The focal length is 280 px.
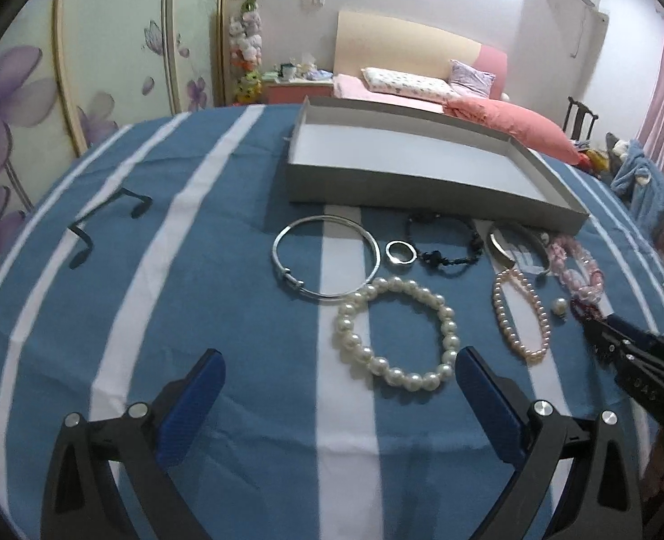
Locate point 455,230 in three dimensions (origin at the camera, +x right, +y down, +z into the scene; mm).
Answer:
(101, -33, 212)

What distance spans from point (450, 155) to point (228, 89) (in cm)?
215.0

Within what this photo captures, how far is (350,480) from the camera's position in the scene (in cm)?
9.7

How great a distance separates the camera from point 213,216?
20.0 cm

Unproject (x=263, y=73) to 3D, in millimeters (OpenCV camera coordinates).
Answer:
(-541, -1511, 1698)

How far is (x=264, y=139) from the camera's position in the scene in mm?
293

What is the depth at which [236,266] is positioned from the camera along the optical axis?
17.0 centimetres

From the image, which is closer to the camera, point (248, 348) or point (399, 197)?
point (248, 348)

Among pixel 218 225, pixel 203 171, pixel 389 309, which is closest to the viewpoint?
pixel 389 309

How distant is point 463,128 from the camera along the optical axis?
33.9 centimetres

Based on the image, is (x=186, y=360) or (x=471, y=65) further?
(x=471, y=65)

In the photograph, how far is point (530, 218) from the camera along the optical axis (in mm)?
217

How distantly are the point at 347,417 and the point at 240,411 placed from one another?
5.1 centimetres

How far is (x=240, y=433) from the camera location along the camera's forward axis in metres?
0.107

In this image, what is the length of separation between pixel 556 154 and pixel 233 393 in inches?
64.54

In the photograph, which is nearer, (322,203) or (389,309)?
(389,309)

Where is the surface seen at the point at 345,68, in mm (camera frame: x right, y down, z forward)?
(84, -1538, 1715)

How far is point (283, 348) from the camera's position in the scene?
0.138 metres

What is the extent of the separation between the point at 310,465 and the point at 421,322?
99 millimetres

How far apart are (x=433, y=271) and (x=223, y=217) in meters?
0.159

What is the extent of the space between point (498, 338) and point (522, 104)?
2964 millimetres

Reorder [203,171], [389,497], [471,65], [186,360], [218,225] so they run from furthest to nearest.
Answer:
[471,65] > [203,171] > [218,225] > [186,360] > [389,497]

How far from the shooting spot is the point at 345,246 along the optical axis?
0.188 meters
